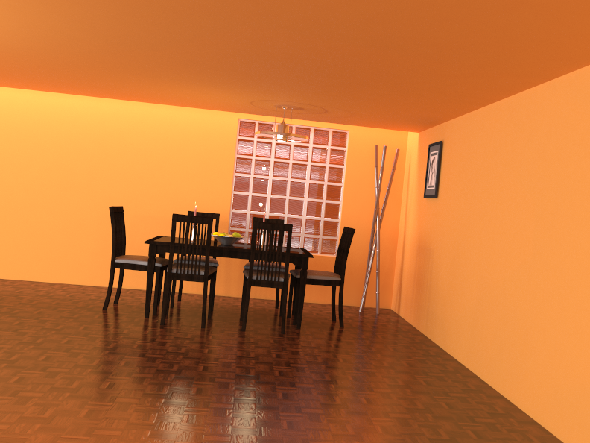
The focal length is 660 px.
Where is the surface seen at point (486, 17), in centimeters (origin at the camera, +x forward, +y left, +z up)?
(245, -72, 77)

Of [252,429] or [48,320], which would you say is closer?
[252,429]

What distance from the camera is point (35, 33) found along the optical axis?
3.57 meters

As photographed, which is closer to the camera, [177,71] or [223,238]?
[177,71]

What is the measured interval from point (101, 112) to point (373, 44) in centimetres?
392

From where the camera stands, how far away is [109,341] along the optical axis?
4.11m

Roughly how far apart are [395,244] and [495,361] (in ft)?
9.26

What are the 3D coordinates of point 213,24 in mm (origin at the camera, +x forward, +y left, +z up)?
(2976, 363, 881)

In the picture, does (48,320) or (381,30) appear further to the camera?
(48,320)

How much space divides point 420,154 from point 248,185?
1.68m

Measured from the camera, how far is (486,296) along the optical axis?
4009 mm

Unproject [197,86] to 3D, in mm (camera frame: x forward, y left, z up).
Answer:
(4721, 692, 958)

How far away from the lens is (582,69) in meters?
3.05

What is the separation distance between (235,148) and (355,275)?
1.70m

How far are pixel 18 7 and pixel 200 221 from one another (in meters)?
2.01

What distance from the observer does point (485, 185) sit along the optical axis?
4198 mm

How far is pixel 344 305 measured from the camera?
6507 mm

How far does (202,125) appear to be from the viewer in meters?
6.36

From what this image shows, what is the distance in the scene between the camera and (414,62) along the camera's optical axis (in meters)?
3.29

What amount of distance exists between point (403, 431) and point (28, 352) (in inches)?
83.4

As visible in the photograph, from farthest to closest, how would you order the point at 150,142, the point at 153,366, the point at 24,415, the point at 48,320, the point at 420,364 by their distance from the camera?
the point at 150,142, the point at 48,320, the point at 420,364, the point at 153,366, the point at 24,415

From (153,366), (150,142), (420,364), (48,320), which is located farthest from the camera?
(150,142)

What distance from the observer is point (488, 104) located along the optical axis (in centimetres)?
424
